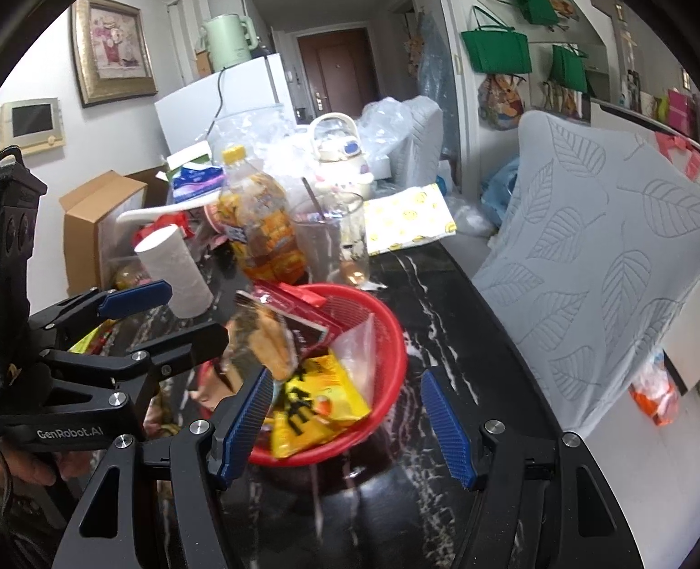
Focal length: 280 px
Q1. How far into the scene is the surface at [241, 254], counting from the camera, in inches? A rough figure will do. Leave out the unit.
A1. 14

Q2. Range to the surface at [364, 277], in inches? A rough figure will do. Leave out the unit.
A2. 14

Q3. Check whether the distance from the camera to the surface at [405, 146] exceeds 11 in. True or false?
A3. True.

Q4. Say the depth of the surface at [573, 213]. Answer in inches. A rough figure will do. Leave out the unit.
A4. 14

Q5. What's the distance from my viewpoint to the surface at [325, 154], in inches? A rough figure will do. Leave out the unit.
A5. 18

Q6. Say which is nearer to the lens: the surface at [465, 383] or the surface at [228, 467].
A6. surface at [228, 467]

